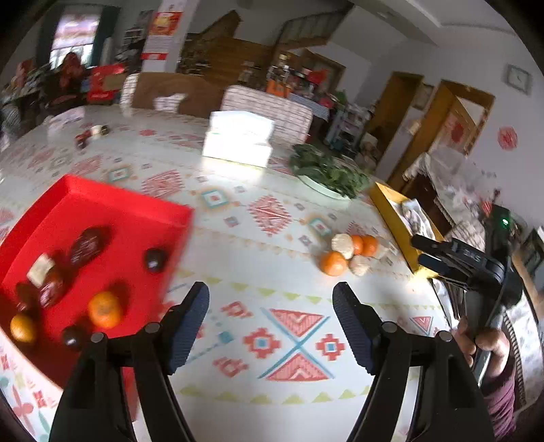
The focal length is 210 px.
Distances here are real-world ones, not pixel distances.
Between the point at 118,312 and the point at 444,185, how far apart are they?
1.805m

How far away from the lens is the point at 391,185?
249.6 cm

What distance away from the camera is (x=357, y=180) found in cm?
46.7

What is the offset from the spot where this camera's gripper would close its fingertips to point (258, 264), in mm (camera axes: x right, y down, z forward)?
(-15, 8, 122)

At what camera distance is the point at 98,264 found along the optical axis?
0.544ft

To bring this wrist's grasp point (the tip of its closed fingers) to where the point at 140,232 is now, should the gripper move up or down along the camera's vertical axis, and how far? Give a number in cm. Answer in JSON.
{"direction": "up", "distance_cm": 3.1}

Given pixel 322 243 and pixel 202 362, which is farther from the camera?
pixel 322 243

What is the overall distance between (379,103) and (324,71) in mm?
1374

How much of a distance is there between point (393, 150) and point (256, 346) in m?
3.250

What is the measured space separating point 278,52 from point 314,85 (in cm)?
73.6

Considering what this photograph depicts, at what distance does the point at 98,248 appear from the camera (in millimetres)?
163

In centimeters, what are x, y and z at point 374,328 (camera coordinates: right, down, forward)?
(4.2, 4.1, 7.1)

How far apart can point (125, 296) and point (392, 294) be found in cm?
36.5

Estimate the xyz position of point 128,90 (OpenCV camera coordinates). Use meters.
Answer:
(-0.646, -0.629, 0.620)

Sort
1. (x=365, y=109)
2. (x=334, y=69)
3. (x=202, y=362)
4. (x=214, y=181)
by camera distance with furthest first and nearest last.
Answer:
1. (x=334, y=69)
2. (x=365, y=109)
3. (x=214, y=181)
4. (x=202, y=362)

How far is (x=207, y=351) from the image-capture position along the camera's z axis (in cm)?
15.8

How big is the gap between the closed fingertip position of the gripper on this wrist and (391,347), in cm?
8.5

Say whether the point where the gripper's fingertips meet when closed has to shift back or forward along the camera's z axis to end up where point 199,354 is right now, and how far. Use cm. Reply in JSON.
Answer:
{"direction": "forward", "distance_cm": 2.3}

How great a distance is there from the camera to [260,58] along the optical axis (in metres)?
2.862

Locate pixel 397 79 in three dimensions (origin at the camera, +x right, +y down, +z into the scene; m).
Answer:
(2.227, -2.643, 2.477)

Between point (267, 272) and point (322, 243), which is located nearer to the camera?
point (267, 272)

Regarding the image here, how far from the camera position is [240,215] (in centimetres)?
30.9

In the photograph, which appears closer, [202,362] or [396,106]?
[202,362]

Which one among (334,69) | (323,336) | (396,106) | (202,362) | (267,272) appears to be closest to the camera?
(202,362)

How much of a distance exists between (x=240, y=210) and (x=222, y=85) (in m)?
3.509

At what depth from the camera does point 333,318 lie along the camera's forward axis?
0.228 meters

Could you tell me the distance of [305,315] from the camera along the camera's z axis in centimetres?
21.9
